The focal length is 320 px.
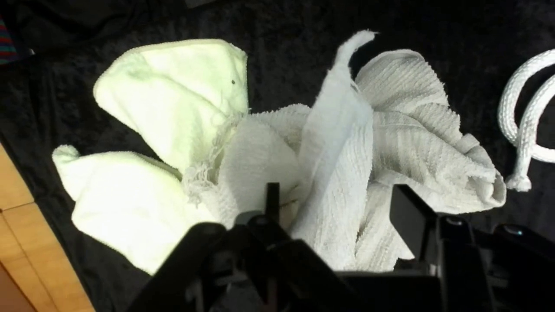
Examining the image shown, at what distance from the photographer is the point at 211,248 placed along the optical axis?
105 mm

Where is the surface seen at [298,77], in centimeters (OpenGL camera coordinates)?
(2.0, 8.2, -32.3)

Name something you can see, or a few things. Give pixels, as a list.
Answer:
- white towel (331, 182)

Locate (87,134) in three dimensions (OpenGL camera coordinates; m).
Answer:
(-0.208, 0.026, -0.346)

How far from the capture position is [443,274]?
8.7 cm

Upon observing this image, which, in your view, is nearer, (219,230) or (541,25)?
(219,230)

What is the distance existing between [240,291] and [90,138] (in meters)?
0.244

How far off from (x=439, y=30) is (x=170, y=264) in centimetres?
32.4

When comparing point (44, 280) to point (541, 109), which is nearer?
point (541, 109)

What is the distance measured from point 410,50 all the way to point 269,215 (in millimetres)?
261

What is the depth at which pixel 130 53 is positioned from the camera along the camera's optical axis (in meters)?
0.305

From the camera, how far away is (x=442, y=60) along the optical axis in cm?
31.6

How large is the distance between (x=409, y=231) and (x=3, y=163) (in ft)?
1.425

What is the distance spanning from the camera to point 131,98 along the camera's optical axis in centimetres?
29.8

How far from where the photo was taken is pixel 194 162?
11.60 inches

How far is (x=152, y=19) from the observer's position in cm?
31.9

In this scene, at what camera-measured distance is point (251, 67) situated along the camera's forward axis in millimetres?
321

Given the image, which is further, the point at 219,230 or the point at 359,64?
the point at 359,64
